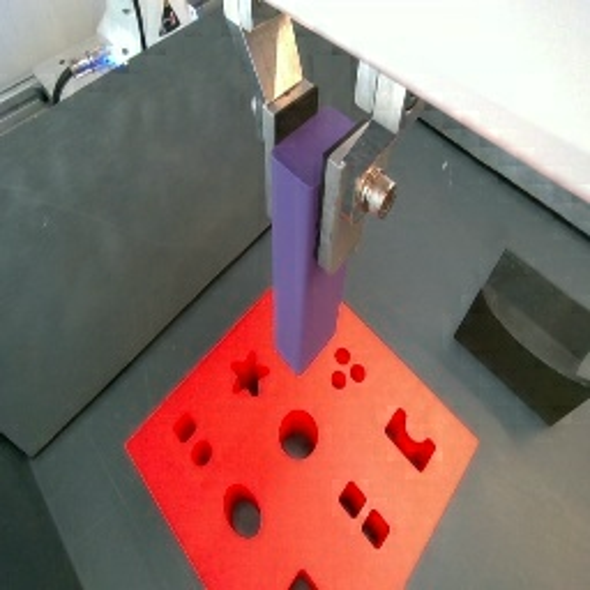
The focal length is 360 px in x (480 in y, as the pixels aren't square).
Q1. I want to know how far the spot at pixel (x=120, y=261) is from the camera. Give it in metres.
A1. 0.396

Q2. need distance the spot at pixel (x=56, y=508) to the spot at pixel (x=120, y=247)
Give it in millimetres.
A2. 206

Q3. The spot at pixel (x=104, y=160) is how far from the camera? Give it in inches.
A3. 14.7

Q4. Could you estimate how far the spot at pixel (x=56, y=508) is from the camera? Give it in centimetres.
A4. 35.1

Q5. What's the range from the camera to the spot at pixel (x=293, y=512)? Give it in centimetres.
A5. 30.3

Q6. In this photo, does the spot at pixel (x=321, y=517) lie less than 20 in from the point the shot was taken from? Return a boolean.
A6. True

